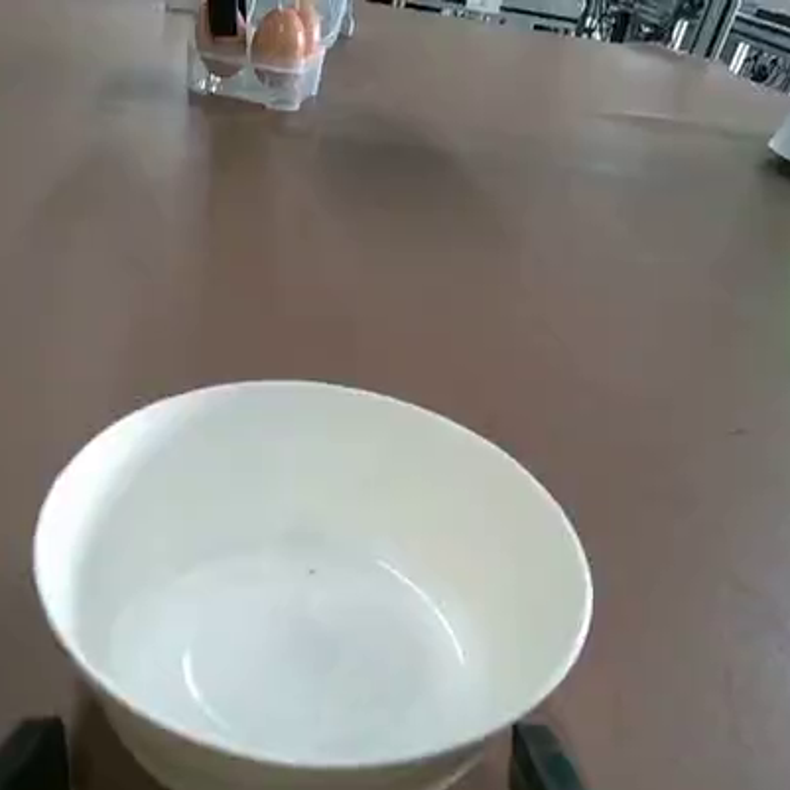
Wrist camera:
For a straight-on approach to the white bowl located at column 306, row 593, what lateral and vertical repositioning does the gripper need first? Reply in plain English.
Approximately 0.001 m to the right and 0.016 m up.
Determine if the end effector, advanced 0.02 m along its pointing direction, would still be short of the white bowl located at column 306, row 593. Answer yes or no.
yes
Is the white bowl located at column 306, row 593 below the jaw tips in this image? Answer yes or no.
No.
